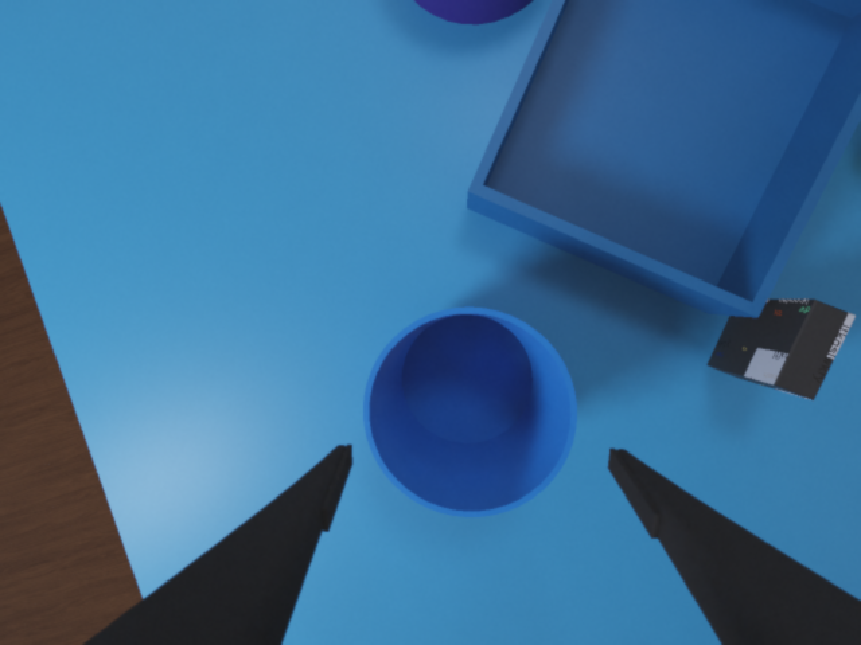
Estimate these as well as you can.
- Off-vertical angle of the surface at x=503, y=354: 90 deg
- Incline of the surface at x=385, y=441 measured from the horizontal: 87 deg
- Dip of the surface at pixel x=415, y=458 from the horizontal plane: 87 deg
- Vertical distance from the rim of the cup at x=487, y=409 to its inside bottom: 7.9 centimeters
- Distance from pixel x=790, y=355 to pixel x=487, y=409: 15.1 centimeters
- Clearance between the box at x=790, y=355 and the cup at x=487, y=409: 9.6 centimeters
